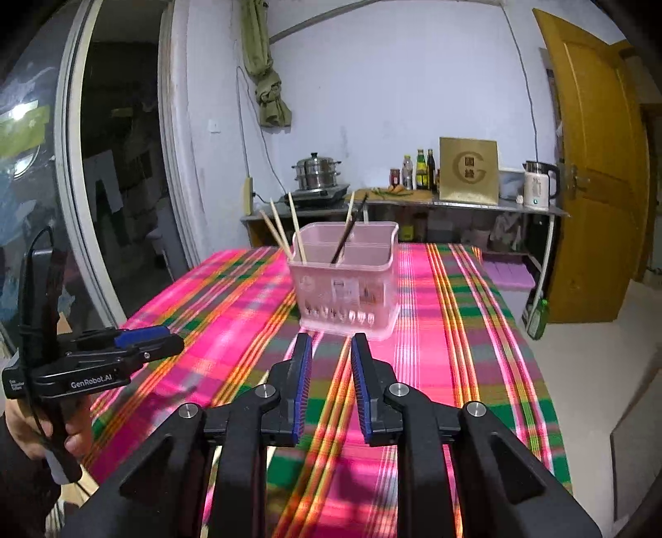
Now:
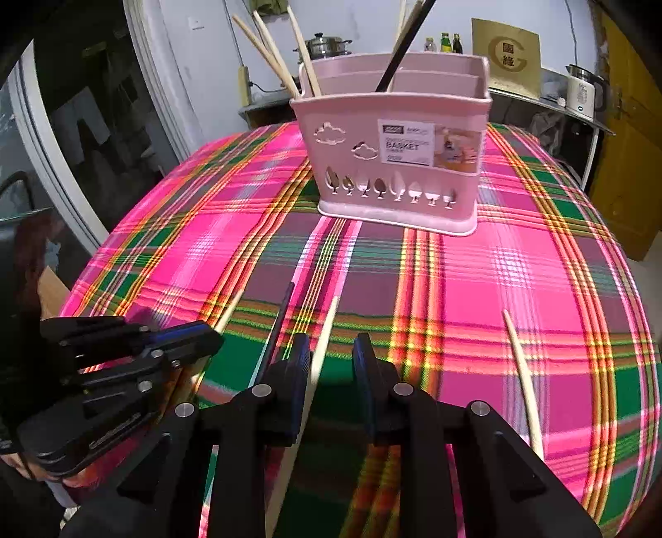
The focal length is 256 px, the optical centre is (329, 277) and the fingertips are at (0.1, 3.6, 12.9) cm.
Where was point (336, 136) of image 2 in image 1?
[310, 287]
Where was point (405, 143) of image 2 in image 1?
[344, 291]
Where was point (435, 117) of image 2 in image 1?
[359, 278]
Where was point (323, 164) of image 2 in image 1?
[303, 298]
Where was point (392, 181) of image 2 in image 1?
[339, 311]
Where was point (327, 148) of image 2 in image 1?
[306, 292]
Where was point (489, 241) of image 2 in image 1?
[396, 342]
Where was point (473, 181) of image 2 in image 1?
[383, 310]
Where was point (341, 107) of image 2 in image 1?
[312, 271]
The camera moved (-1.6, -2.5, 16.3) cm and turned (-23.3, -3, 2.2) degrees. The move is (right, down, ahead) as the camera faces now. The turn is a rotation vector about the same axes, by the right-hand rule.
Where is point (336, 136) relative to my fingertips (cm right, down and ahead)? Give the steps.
Same point in image 1: (310, 287)
Lens distortion: too large to triangulate
Depth: about 16.7 cm
Right of the camera: about 0.5 cm
Down from the camera: about -10.4 cm
Offset = (right, down, depth) - fingertips = (0.5, -10.4, 16.7) - (0.1, 3.6, 12.9) = (0.4, -14.0, 3.8) cm
Between the fingers? no
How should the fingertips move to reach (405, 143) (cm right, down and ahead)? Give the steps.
Same point in image 1: (344, 291)
Lens distortion: too large to triangulate
Depth: about 15.0 cm
Right of the camera: about 5.1 cm
Down from the camera: about -9.1 cm
Offset = (right, down, depth) - fingertips = (5.1, -9.1, 15.0) - (0.1, 3.6, 12.9) = (5.0, -12.7, 2.1) cm
Between the fingers? no
